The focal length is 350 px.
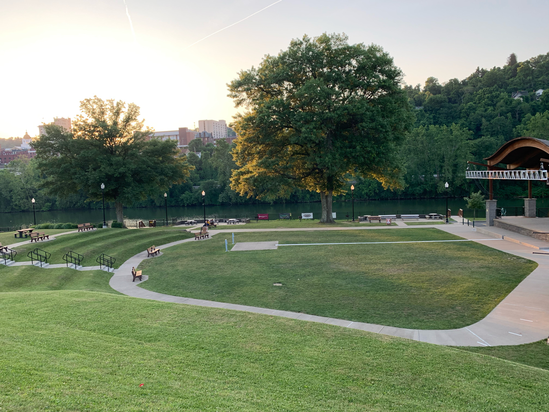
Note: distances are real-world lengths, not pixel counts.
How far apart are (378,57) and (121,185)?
2838 cm

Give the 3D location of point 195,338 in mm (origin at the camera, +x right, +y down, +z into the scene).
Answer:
(-1983, 3339, 8891)

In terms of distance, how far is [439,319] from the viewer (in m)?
11.3

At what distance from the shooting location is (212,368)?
7.31 meters

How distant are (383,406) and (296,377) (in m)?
1.71

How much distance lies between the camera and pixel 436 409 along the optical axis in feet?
19.6

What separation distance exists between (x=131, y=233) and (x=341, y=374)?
25055 mm

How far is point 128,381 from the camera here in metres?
6.45

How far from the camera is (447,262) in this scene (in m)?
18.3

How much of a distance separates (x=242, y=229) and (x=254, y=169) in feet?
21.8

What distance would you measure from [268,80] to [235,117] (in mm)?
6832

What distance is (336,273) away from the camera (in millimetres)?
17047

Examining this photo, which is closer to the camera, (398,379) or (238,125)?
(398,379)

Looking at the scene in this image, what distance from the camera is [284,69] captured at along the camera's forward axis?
31.9 metres

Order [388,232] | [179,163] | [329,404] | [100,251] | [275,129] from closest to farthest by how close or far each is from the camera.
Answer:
[329,404]
[100,251]
[388,232]
[275,129]
[179,163]

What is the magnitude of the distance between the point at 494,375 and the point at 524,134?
283 ft

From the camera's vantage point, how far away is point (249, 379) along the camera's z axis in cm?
688

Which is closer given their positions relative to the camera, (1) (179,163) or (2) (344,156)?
(2) (344,156)

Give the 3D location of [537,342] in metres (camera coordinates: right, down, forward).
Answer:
(7.09, 3.67, 9.53)

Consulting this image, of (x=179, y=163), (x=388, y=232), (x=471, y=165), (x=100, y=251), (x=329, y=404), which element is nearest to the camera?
(x=329, y=404)

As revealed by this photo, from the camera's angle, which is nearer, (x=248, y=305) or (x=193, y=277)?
(x=248, y=305)

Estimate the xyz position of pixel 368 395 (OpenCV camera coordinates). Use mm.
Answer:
(1707, 3427, 6398)

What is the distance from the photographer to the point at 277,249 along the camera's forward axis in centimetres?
2339
